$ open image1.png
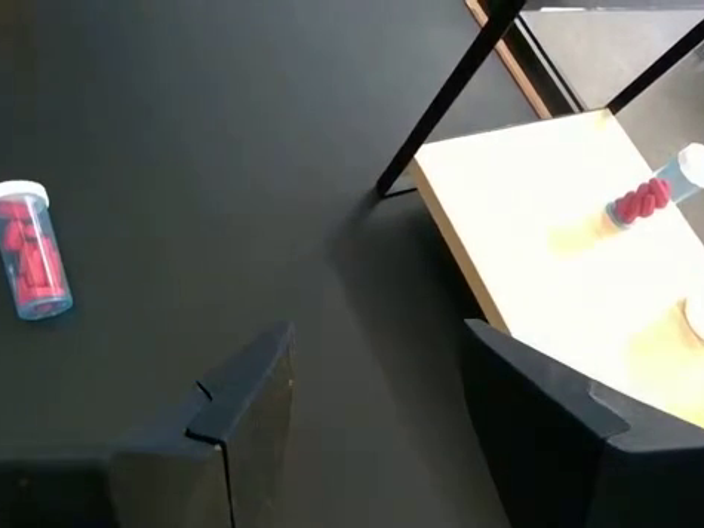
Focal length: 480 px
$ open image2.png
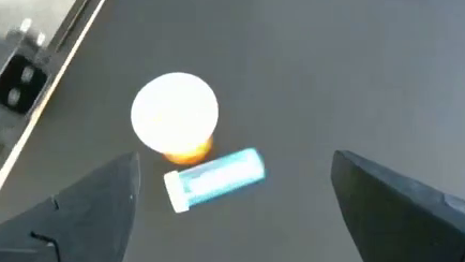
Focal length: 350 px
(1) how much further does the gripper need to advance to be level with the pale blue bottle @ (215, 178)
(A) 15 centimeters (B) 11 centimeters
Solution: (B) 11 centimeters
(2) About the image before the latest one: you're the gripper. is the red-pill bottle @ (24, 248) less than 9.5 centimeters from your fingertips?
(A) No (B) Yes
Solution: (A) No
